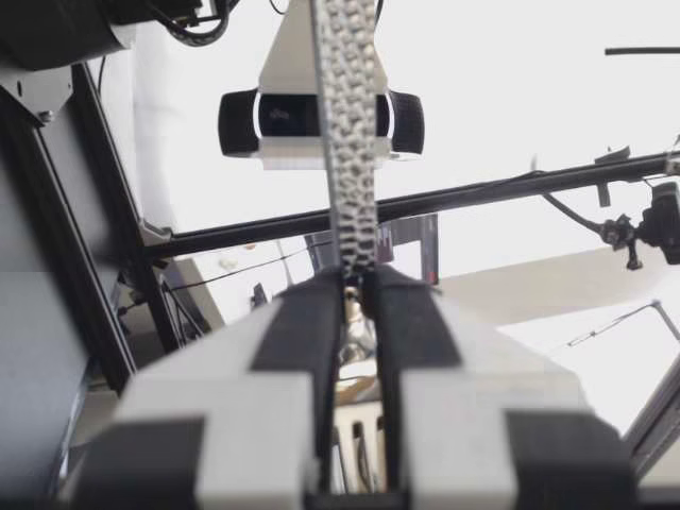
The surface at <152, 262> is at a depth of 30 inches.
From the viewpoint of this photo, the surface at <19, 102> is 19 inches away.
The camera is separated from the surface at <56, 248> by 21 inches.
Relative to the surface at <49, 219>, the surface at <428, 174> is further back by 17 inches.
